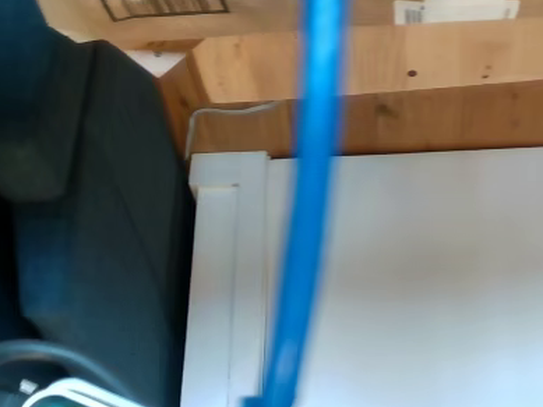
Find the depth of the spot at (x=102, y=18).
56.0 centimeters

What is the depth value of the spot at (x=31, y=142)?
110.5 centimeters

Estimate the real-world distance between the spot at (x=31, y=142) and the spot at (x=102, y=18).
58.1 centimeters

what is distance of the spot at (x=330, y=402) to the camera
178.8 centimeters

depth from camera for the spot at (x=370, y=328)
187.3 centimeters

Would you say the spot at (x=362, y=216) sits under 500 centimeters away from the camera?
yep

